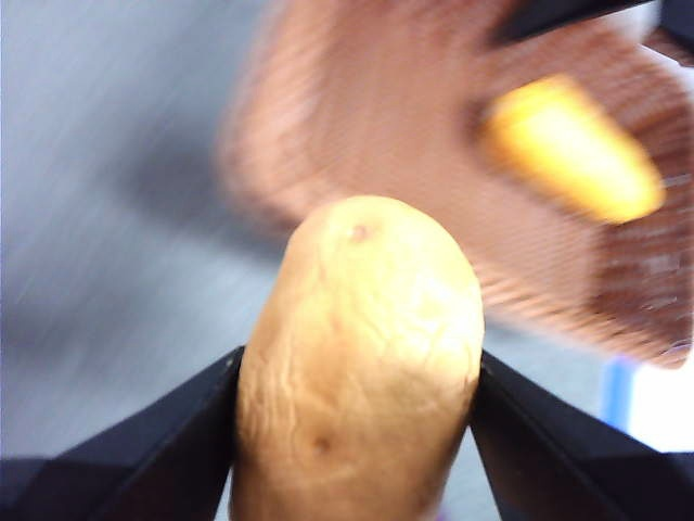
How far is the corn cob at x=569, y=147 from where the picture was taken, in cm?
About 31.5 centimetres from the camera.

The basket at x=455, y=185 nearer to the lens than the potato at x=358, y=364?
nope

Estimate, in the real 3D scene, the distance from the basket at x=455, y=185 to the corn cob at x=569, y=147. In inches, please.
Close to 3.0 inches.

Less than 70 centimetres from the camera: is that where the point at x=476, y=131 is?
yep

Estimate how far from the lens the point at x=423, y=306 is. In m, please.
Roughly 0.096 metres from the viewpoint.

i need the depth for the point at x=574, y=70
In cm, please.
Estimated at 34.8 centimetres.

